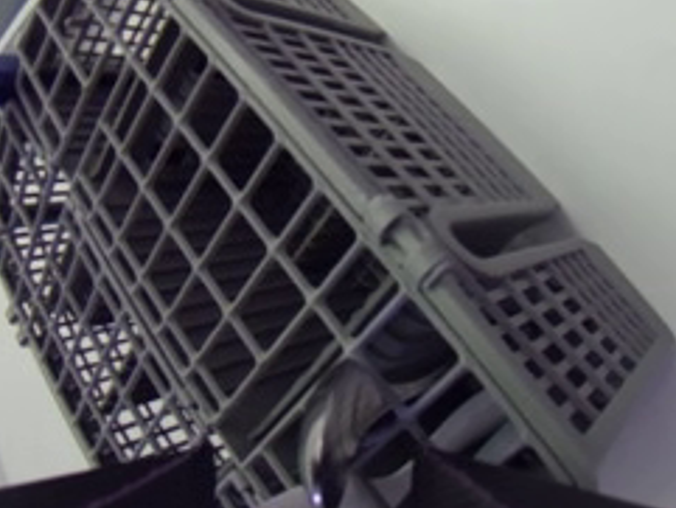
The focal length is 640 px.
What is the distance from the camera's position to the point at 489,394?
11.6 centimetres

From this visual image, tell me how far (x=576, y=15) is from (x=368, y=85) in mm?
84

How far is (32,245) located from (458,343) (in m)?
0.17

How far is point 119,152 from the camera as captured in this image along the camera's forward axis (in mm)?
166

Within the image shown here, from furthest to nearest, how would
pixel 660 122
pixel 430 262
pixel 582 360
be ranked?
1. pixel 660 122
2. pixel 582 360
3. pixel 430 262

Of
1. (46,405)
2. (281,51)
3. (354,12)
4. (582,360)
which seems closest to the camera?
(582,360)

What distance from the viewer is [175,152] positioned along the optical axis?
0.520 feet

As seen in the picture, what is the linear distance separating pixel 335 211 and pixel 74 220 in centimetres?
10.0

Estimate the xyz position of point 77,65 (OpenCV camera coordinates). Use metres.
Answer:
(-0.080, -0.059, 0.178)

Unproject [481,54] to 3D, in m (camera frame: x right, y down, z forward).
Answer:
(0.054, -0.075, 0.227)

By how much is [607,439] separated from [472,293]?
0.132 ft

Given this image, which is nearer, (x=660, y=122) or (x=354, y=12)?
(x=660, y=122)

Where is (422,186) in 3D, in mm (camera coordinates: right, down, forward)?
(20, -16, 151)

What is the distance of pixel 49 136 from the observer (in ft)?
0.63

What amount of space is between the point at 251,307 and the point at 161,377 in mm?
42

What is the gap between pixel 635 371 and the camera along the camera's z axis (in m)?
0.15

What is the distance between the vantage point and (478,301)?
121mm

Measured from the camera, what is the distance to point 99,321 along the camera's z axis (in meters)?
0.19

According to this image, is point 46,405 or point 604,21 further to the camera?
point 46,405

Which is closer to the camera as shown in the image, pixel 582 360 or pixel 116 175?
pixel 582 360

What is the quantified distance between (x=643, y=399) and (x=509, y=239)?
0.08m

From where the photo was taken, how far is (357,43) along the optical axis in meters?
0.21

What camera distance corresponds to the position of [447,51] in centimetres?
23.5
